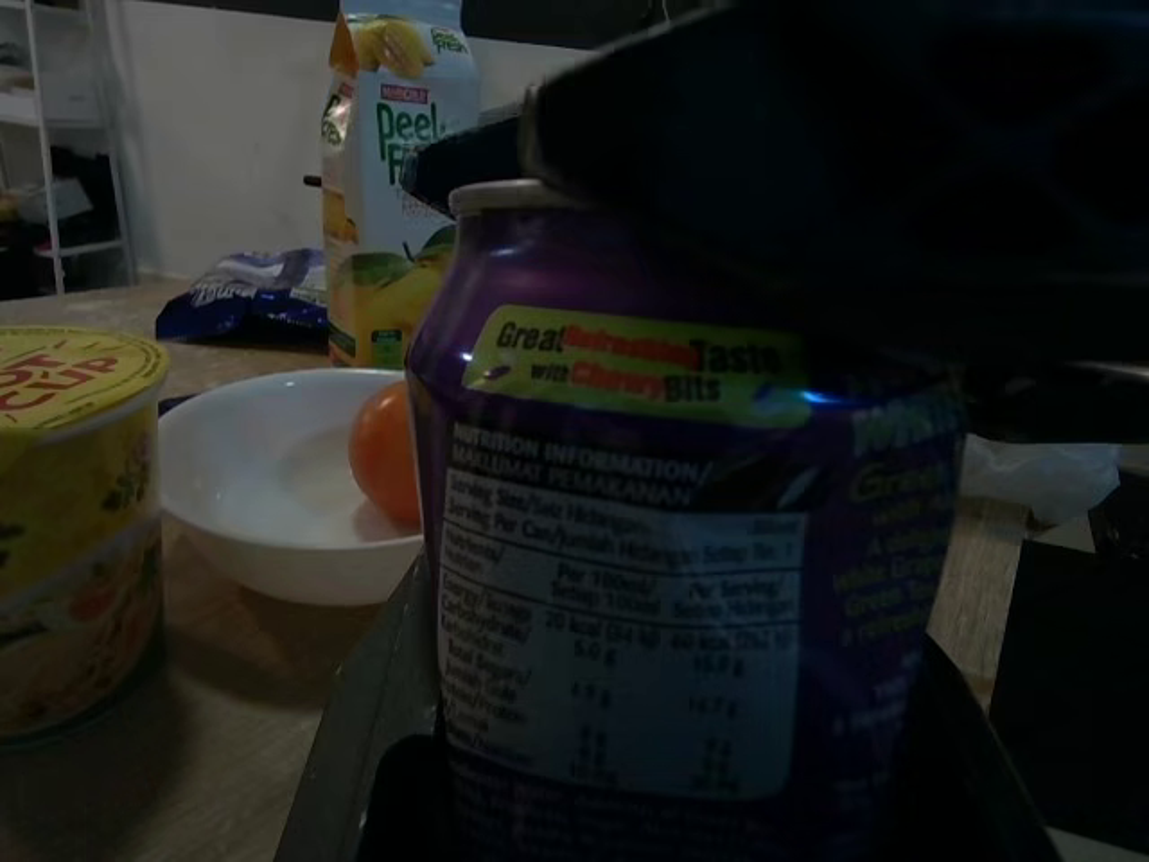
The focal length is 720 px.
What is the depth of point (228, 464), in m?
0.32
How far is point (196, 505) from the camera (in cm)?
28.3
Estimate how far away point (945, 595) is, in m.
0.35
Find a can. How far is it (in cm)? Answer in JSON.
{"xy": [81, 597], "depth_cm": 20.6}
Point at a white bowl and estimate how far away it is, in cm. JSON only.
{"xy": [257, 483], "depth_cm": 32.4}
